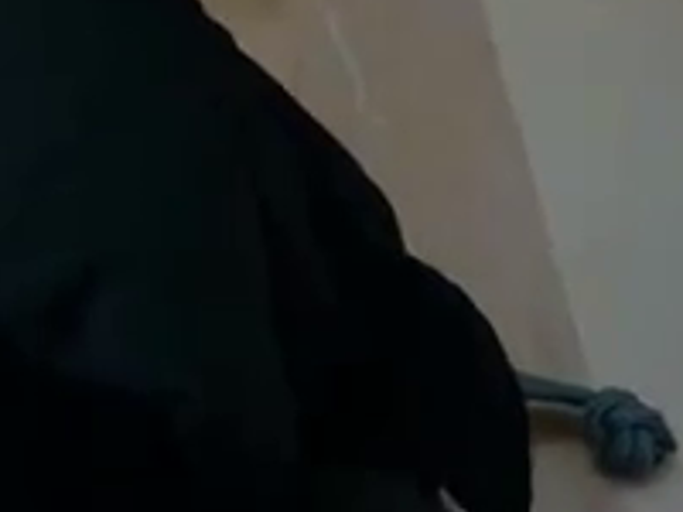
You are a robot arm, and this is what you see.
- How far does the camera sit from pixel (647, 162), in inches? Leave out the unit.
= 8.9
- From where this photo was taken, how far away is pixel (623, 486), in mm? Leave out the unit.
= 196
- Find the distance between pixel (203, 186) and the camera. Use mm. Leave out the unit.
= 98
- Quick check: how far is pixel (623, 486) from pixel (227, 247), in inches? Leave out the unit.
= 4.8
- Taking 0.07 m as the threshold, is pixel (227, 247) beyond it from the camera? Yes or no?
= Yes
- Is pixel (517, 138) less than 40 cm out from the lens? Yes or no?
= Yes
